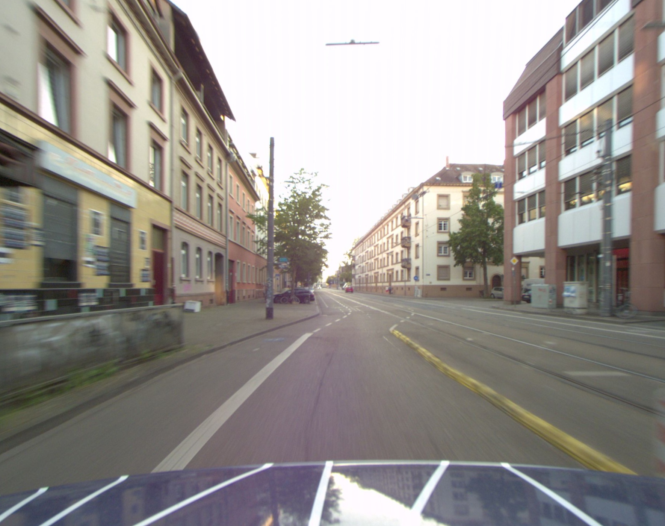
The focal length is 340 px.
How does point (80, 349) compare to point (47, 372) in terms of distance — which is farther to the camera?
point (80, 349)

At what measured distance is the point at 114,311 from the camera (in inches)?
425

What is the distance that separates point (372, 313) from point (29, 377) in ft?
53.9

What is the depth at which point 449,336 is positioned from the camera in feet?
34.8

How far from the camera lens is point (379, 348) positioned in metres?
8.75

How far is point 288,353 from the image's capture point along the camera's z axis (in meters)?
8.47

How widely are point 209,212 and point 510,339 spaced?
18690 millimetres

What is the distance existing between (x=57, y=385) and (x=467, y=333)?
10579 millimetres

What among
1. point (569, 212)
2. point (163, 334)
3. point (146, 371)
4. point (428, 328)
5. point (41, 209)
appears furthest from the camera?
point (569, 212)

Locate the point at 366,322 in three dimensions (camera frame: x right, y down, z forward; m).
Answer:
(1.50, 2.68, 15.12)

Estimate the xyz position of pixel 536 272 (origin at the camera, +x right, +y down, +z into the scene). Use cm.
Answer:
(2795, 136, 4713)

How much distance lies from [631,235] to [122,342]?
2122 cm

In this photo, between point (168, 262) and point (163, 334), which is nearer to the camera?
point (163, 334)

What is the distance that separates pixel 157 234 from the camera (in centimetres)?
1468

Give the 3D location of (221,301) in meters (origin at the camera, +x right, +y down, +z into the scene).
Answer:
(-8.13, 2.85, 24.75)

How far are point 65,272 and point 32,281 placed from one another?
51.5 inches

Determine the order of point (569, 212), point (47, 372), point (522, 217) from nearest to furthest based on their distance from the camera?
point (47, 372), point (569, 212), point (522, 217)

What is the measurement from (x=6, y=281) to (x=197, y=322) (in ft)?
22.2

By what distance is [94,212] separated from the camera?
10123mm

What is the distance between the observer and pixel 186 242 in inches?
683

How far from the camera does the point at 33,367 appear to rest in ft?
13.5

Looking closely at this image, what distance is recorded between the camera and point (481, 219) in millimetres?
40009

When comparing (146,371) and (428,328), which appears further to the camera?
(428,328)
